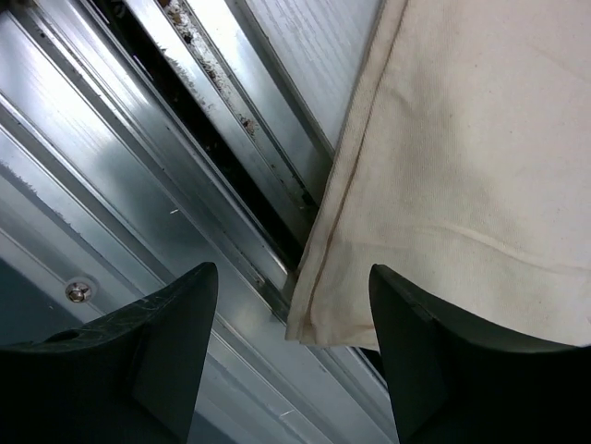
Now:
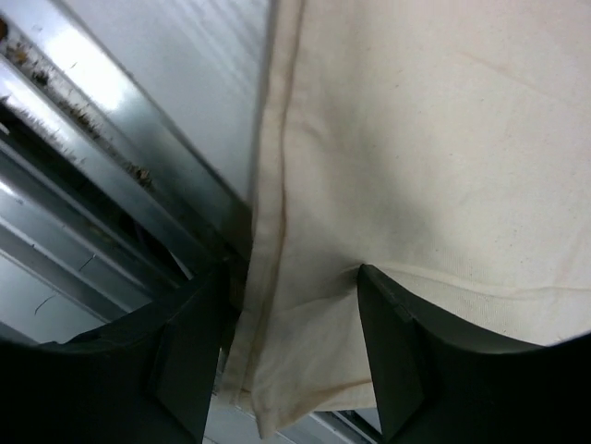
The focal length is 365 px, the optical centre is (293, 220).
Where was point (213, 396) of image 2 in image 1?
[280, 324]
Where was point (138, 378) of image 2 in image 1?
on the gripper
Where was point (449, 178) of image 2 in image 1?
[504, 155]
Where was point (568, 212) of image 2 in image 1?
out of view
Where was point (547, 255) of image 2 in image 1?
[586, 240]
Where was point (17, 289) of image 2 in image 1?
[148, 203]
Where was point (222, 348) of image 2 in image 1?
[294, 280]
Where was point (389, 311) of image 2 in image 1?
on the gripper
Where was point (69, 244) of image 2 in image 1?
[193, 171]
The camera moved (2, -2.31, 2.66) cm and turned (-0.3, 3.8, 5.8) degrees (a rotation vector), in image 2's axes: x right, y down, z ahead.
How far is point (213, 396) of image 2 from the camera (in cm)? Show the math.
Same point in image 1: (280, 324)
Lens distortion: small
Without the rotation = (280, 324) rotated by (0.3, -3.8, -5.8) degrees = (266, 324)
Parallax in y = 324 - 396 = -72 px
Pixels from centre = 324 - 220 = 104 px
Depth = (focal length * move down - pixels from centre * move ahead) / parallax = (365 * (-2.31) - 104 * 2.66) / (-72) = (-843.15 - 276.64) / (-72) = -1119.79 / (-72) = 15.6 cm
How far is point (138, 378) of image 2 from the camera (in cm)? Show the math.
Same point in image 1: it moves with the camera, so can't triangulate
Depth ~ 6.7 cm
